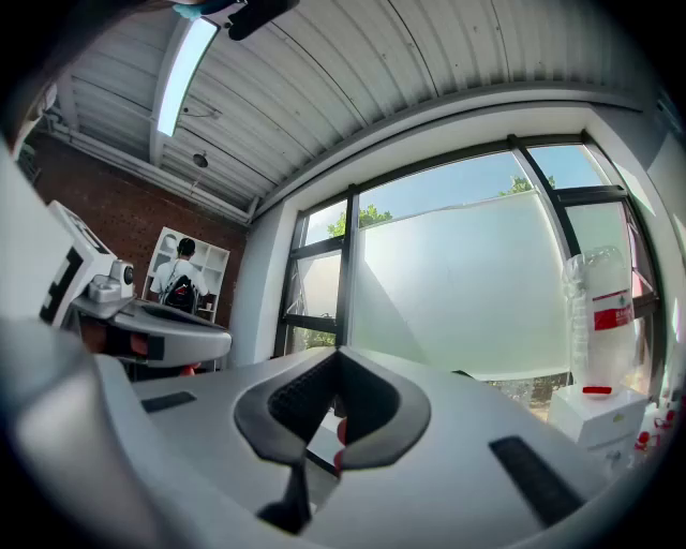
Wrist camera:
Operator: What's the straight distance from the spot at pixel (331,257) over to the spot at pixel (360,119), in metres? No need to be exact.
Robot: 1.5 meters.
Operator: How far away does the spot at pixel (360,119) sit from the point where this was shot, in metres? No need to be exact.
Robot: 1.2 meters.
Operator: Given the spot at pixel (486,265) and the spot at pixel (379,158), return the one farther from the camera.
Robot: The spot at pixel (379,158).
